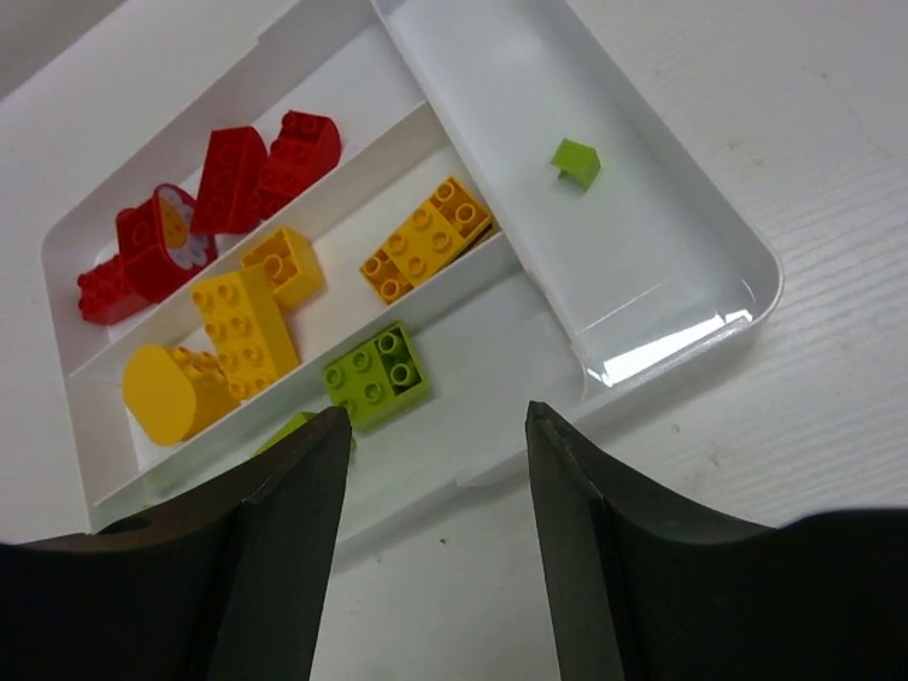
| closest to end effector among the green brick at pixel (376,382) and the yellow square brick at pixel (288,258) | green brick |
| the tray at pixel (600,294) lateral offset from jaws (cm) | 7 right |
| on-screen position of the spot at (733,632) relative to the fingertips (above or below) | below |
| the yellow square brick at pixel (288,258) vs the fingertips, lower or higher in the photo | higher |
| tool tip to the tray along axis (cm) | 9 |
